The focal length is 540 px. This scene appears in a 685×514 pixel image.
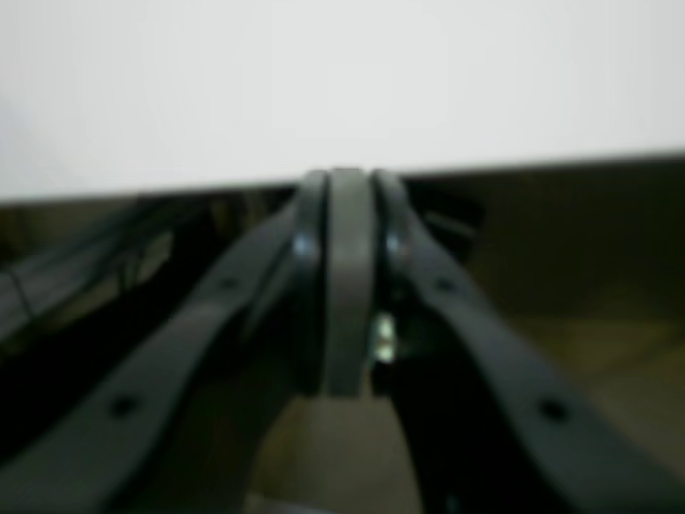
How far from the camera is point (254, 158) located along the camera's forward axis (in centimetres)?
16.2

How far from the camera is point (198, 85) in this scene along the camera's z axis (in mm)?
160

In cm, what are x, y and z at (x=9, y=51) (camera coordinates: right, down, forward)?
(-11.7, -7.2, 18.4)

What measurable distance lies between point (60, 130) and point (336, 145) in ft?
0.353

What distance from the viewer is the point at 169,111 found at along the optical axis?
168mm

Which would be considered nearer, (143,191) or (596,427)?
(596,427)

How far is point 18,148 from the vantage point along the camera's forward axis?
201mm

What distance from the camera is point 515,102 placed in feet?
0.414

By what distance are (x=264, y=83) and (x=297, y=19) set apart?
0.021 metres

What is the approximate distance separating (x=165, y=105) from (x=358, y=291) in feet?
0.359

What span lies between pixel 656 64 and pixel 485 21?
0.037m

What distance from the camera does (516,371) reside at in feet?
0.232

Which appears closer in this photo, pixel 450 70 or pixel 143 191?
pixel 450 70

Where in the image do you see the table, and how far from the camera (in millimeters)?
(286,24), 141 millimeters

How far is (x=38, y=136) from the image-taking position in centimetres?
19.5

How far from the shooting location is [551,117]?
0.408 ft

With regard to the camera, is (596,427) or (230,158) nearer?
(596,427)

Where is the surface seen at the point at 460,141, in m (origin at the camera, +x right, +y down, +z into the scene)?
(0.030, -0.029, 0.135)
